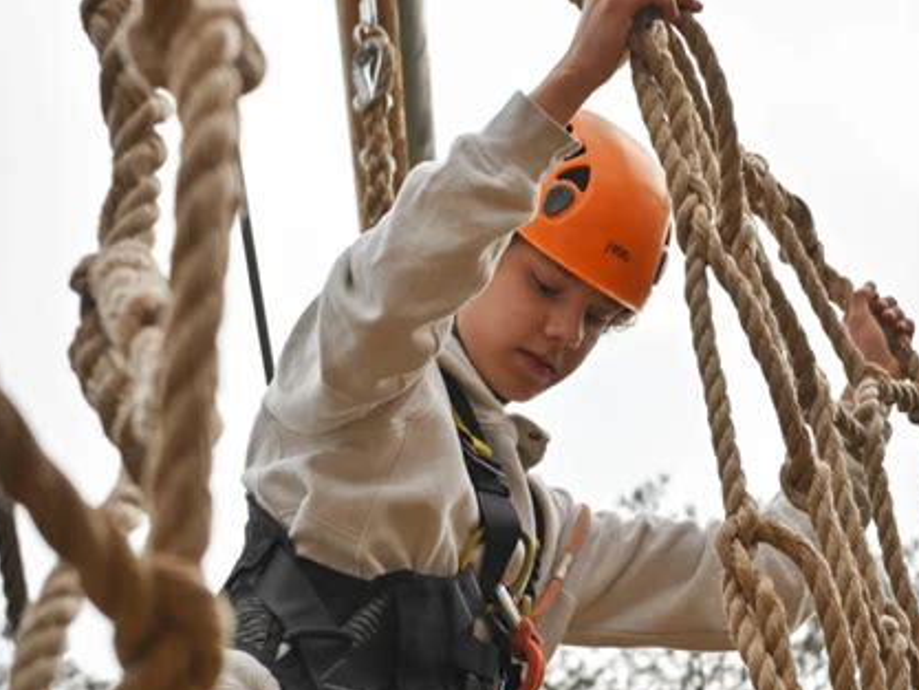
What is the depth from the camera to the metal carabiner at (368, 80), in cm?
258.0
